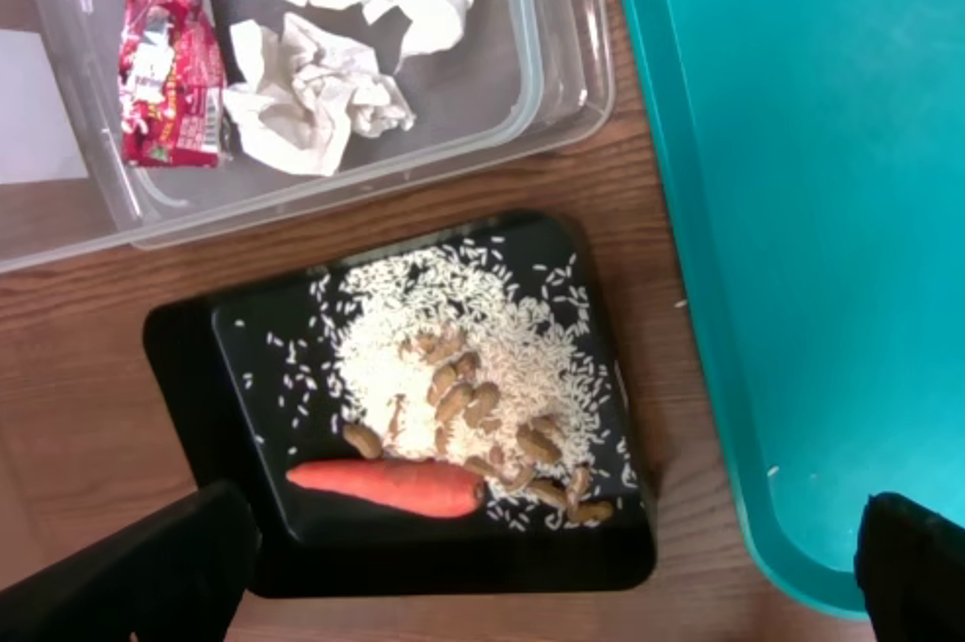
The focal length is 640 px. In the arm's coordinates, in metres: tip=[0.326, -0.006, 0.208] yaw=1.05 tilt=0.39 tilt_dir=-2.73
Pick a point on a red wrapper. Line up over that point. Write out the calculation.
Red wrapper: at (171, 81)
Where the gripper would land: (699, 272)
Offset right in the image ≈ -0.274 m
Offset up in the image ≈ 0.085 m
Image right, in the arm's axes = (cos(yaw), sin(yaw)) = (cos(1.05), sin(1.05)) = (0.498, 0.867)
Image up, in the arm's axes = (-sin(yaw), cos(yaw)) = (-0.867, 0.498)
Move = offset right * image right + offset up * image up = -0.274 * (0.498, 0.867) + 0.085 * (-0.867, 0.498) = (-0.210, -0.195) m
New position = tip + move = (0.326, -0.006) + (-0.210, -0.195) = (0.116, -0.201) m
Length of the move = sqrt((-0.210)^2 + (-0.195)^2) = 0.287 m
Lined up to begin with (within 0.02 m)? 0.287 >= 0.02, so no
